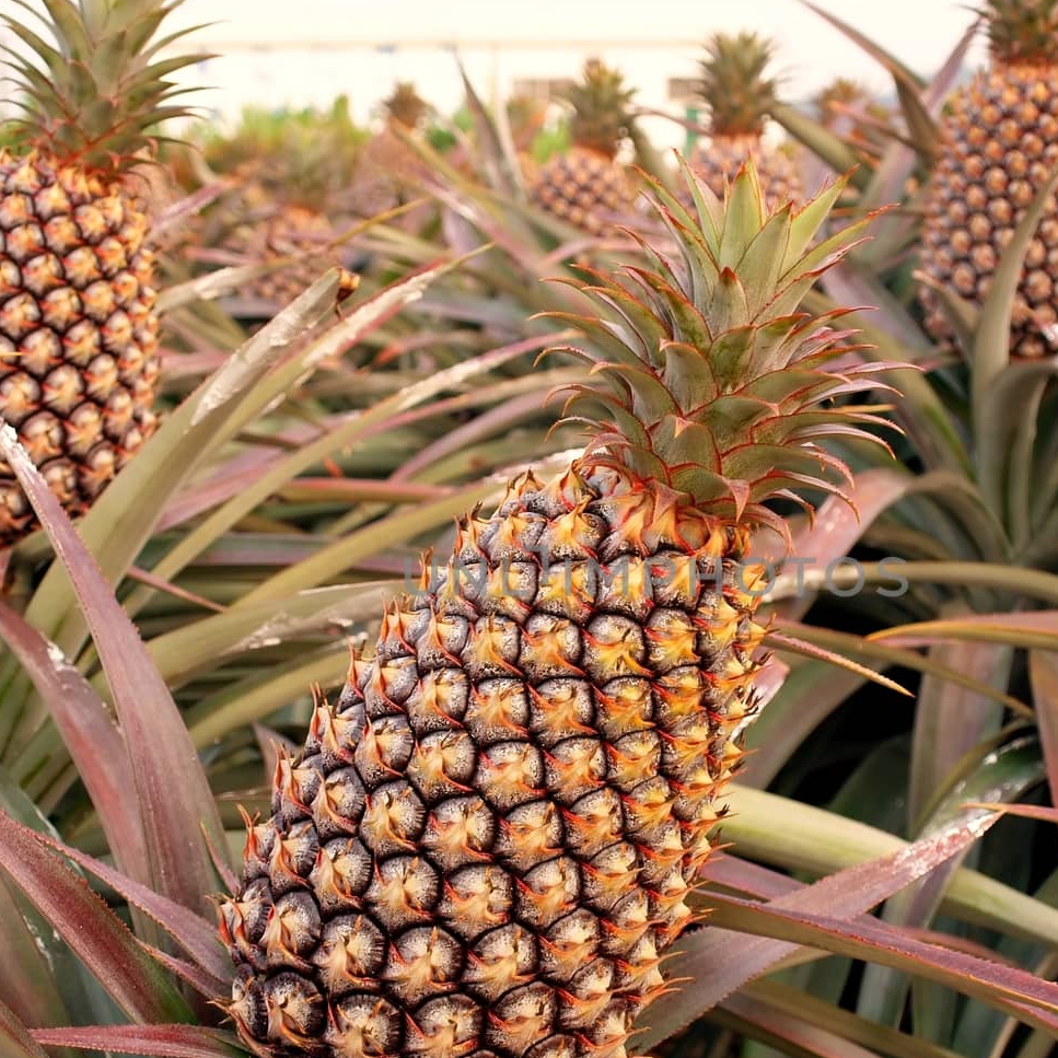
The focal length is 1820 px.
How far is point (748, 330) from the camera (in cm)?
54.3
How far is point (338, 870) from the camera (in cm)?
56.2
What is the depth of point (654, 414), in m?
0.56
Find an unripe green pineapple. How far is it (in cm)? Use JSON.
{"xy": [549, 717], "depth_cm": 54.9}
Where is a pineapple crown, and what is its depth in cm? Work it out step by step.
Location: (724, 358)
Endpoints: (713, 515), (748, 165)
Apparent size = √((748 - 713)² + (515 - 165)²) = 352 px
Real size ≈ 10.8 cm
Depth = focal length × real size / apparent size = 1820 × 10.8 / 352 = 55.8 cm
